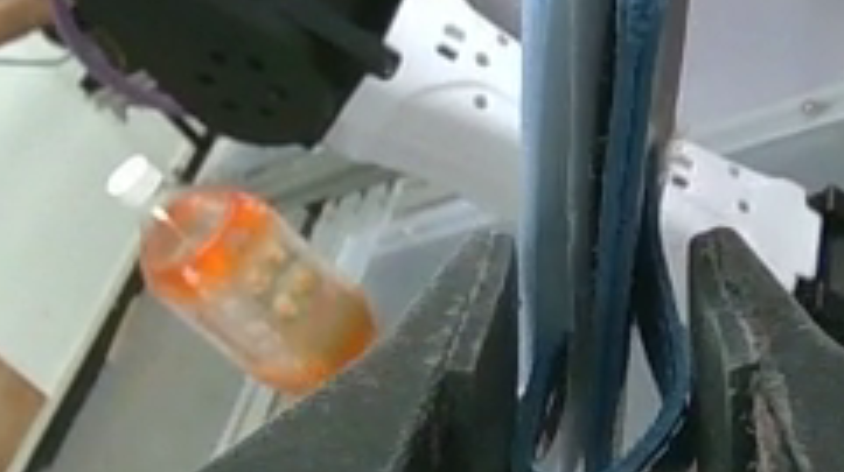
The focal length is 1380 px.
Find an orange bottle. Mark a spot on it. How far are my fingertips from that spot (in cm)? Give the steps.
Where the fingertips would meet: pixel (600, 245), depth ≈ 15.0 cm
Orange bottle: pixel (232, 270), depth ≈ 89.0 cm
Ahead = object depth − fingertip depth = 89.0 − 15.0 = 74.0 cm
Right of the fingertips ≈ -24.4 cm
Down from the fingertips ≈ 9.6 cm
Distance = √(ahead² + right² + down²) = √(74.0² + (-24.4)² + 9.6²) = 78.5 cm
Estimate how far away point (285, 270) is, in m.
0.92
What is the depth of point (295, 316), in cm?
92.1
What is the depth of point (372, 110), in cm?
49.9
